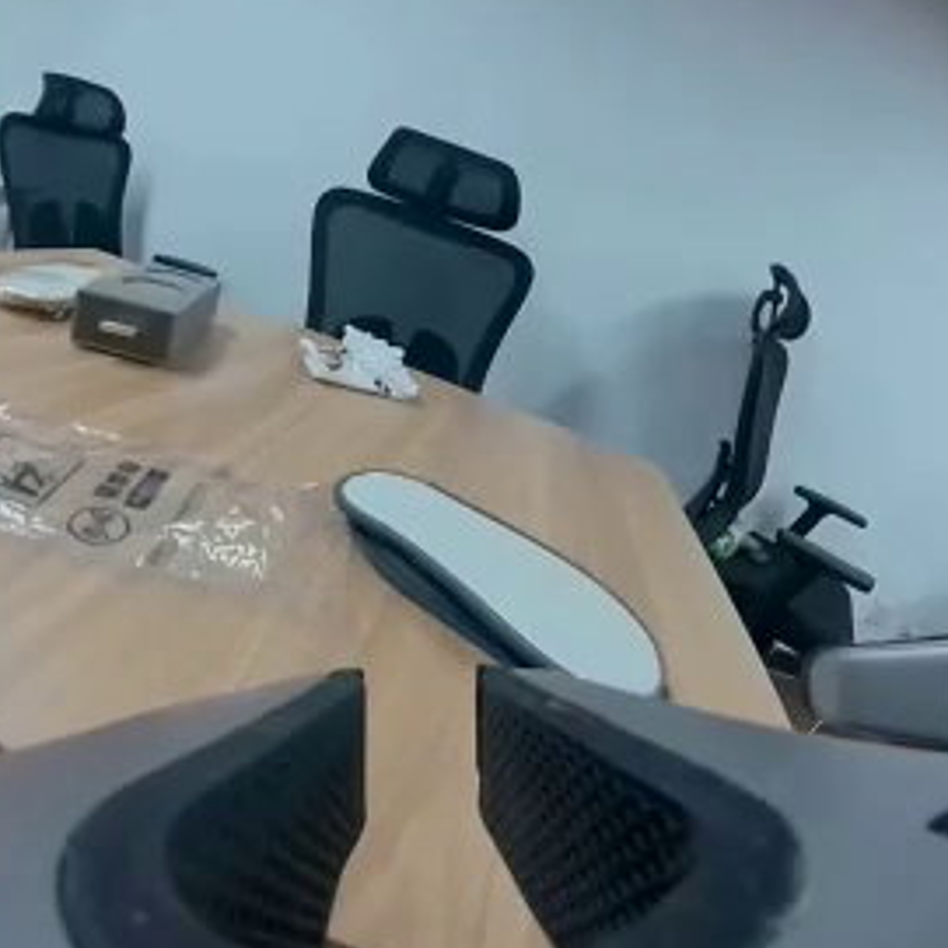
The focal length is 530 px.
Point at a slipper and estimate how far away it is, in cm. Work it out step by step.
Location: (498, 575)
Endpoints: (337, 491), (667, 689)
Span in the image = √((667 - 337)² + (689 - 491)²) = 385 px
Actual span ≈ 26.4 cm
Depth = focal length · actual span / span in the image = 530 · 26.4 / 385 = 36.3 cm
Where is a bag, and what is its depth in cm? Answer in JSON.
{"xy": [36, 477], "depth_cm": 32.2}
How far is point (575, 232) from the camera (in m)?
1.519
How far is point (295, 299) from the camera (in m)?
1.746
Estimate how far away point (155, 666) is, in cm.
23.1
